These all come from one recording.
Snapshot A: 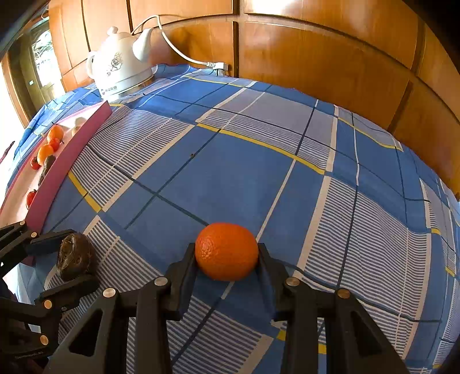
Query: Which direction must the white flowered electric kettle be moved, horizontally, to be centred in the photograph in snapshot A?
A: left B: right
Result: B
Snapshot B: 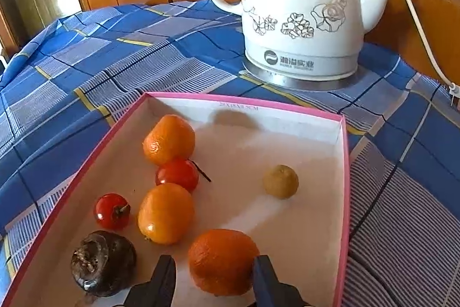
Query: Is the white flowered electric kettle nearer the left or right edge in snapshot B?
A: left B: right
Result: B
